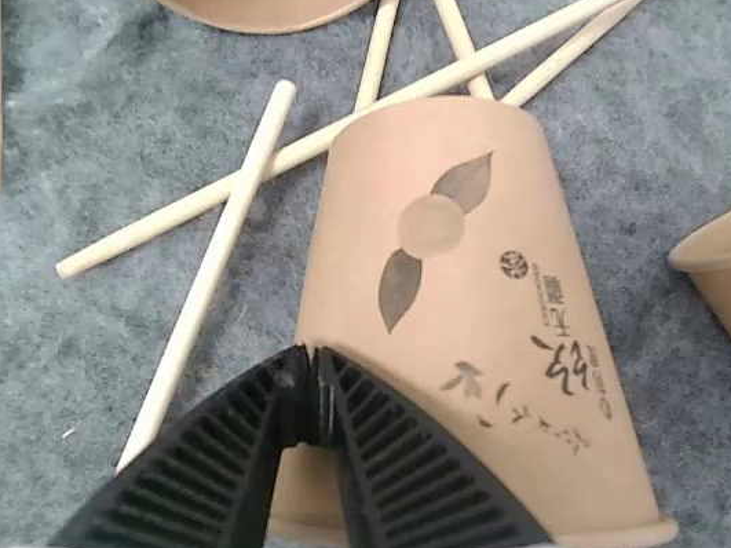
Between the point at (373, 154) and the point at (95, 48), the one that comes first in depth is the point at (373, 154).
The depth at the point at (723, 229) is 181 millimeters.
The estimated depth of the point at (453, 382) from the camera is 119 millimeters.
The point at (251, 182) and the point at (456, 174) differ in depth, and the closer of them is the point at (456, 174).
From the viewpoint of this photo, the point at (97, 13) is 175 millimeters away.
